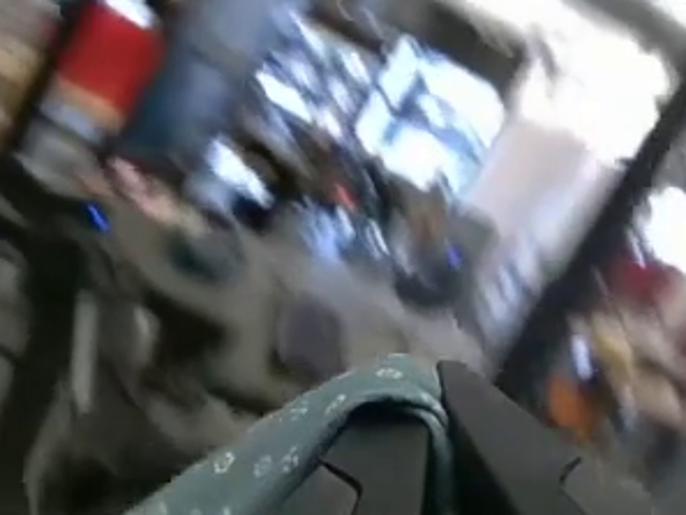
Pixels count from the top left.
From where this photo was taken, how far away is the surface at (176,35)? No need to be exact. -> 38 inches
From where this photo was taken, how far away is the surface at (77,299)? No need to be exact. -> 25 inches
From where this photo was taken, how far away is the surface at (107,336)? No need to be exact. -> 23 inches
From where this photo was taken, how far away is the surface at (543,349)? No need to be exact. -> 24 inches
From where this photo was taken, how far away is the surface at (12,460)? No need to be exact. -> 26 inches
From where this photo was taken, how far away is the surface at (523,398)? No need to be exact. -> 25 inches
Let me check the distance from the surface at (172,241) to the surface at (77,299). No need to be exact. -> 23 inches
